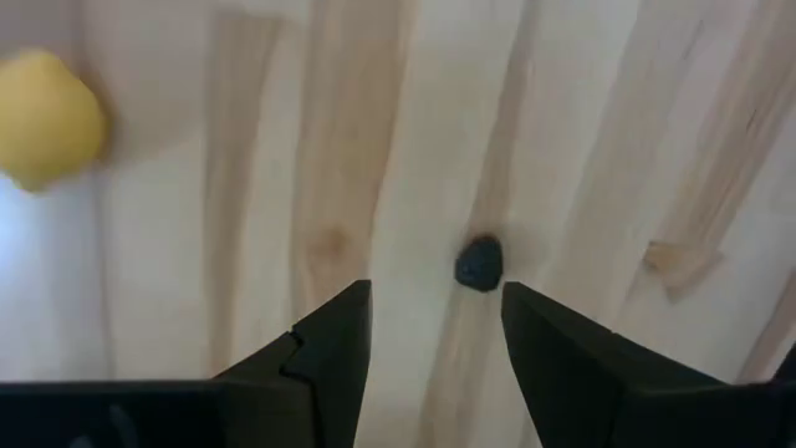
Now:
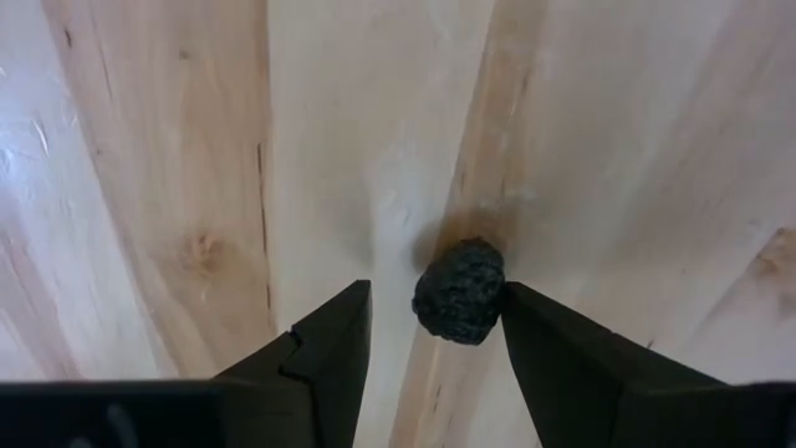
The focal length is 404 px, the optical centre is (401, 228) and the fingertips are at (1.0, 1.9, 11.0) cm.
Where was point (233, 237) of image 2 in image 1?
[352, 231]
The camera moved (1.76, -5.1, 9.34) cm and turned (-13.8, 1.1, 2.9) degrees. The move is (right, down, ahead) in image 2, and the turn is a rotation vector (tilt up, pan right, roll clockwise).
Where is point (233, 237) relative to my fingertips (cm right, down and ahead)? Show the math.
Same point in image 1: (352, 231)
Lens distortion: small
Without the rotation = (352, 231) rotated by (13.8, -1.1, -2.9) degrees = (340, 135)
Parallax in x = 340 - 233 = 107 px
Pixels from centre = 340 - 401 = -61 px
Depth = (focal length · move right - pixels from centre · move ahead) / parallax = (404 · 1.76 - (-61) · 9.34) / 107 = (711.04 - (-569.74)) / 107 = 1280.78 / 107 = 12.0 cm
Right of the camera = (x - centre x) · depth / focal length = (233 - 401) · 12.0 / 404 = -5.0 cm
Down from the camera = (y - centre y) · depth / focal length = (237 - 228) · 12.0 / 404 = 0.3 cm
From the fingertips = (right, down, depth) - fingertips = (-5.0, 0.3, 12.0) - (1.0, 1.9, 11.0) = (-6.0, -1.6, 1.0) cm
Between the fingers? no
